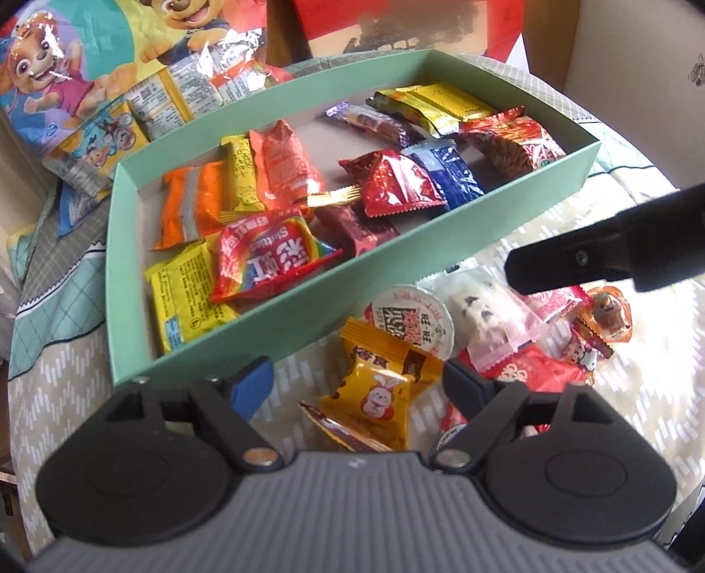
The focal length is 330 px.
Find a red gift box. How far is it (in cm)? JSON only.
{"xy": [396, 22], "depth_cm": 39.3}
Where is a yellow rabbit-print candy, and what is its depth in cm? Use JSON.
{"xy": [378, 388], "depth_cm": 14.9}
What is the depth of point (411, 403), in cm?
16.9
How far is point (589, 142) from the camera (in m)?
0.21
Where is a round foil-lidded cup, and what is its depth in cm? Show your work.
Pixel: (414, 321)
Endpoints: (377, 297), (454, 335)
Apparent span = sqrt((454 - 377)**2 + (335 - 297)**2) = 86 px
Real span ~ 4.5 cm
Distance = focal length * real span / apparent span = 330 * 4.5 / 86 = 17.3 cm
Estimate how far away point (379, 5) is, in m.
0.36
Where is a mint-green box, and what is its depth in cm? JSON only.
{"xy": [131, 264], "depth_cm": 20.8}
